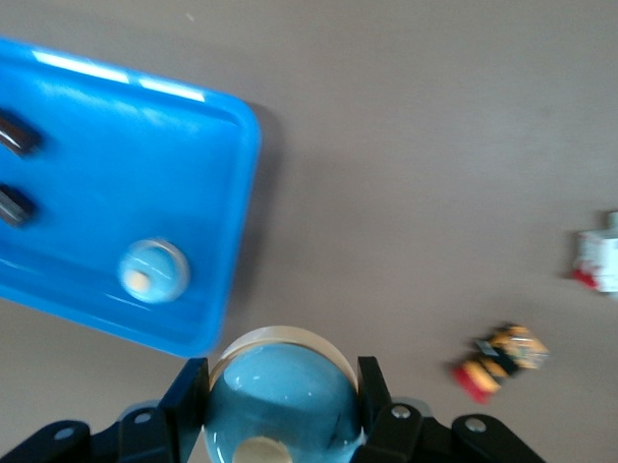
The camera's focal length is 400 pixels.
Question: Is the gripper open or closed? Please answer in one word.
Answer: Open

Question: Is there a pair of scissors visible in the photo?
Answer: No, there is not.

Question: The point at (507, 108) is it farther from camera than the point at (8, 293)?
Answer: No.

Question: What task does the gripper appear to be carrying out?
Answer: Sorting small objects into a tray.

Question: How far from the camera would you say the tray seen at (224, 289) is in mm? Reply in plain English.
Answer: 379 mm or so.

